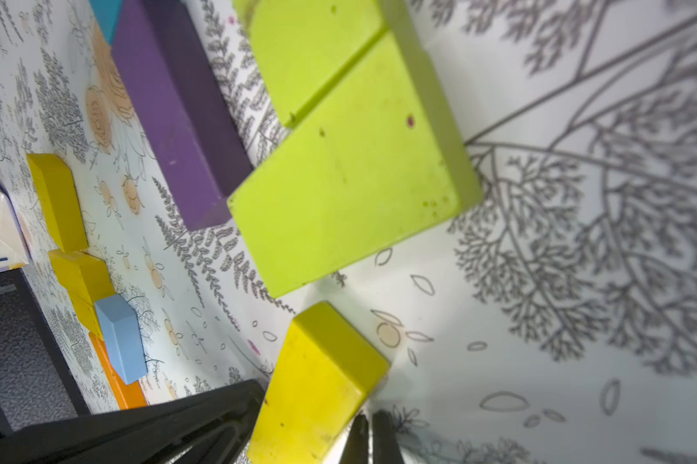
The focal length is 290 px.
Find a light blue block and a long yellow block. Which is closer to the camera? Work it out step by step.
Light blue block: pixel (117, 316), depth ≈ 20.4 cm
Long yellow block: pixel (332, 368), depth ≈ 8.1 cm
Compare the depths: 8.1 < 20.4
Answer: long yellow block
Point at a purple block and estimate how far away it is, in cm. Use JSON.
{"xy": [160, 60], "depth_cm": 8.3}
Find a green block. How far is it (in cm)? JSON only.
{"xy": [369, 175], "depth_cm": 5.6}
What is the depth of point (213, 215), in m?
0.096
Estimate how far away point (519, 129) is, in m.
0.053
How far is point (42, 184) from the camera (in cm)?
19.9
